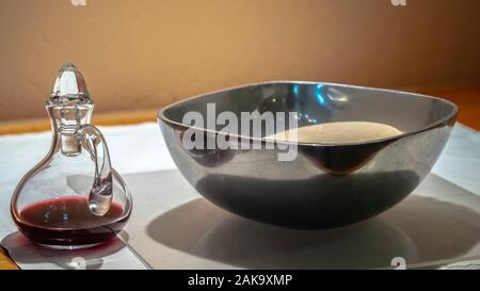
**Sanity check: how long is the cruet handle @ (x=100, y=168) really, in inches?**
2.2 in

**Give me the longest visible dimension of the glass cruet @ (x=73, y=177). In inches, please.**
4.5 in

